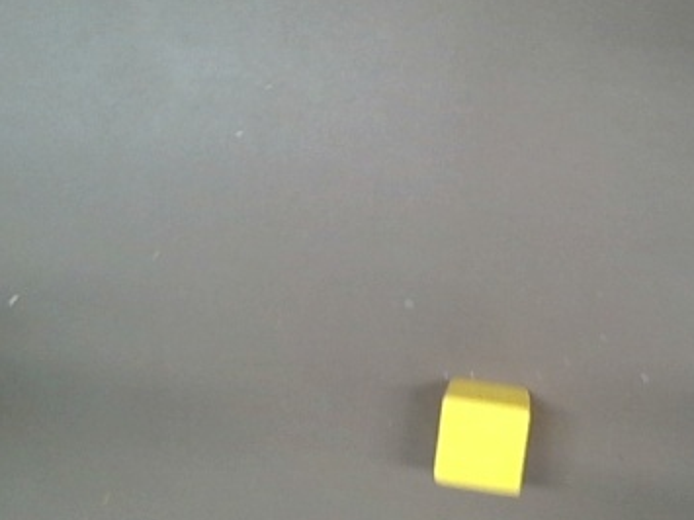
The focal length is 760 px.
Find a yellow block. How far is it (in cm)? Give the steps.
Location: (483, 425)
Edges: (438, 430), (527, 442)
Size in the image = sqrt((527 - 438)^2 + (442 - 430)^2) = 90 px
True size: about 5.0 cm
Depth = focal length * true size / size in the image = 760 * 5.0 / 90 = 42.2 cm
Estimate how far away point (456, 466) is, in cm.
42.9
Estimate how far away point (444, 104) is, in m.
0.456
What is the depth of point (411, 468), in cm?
48.2
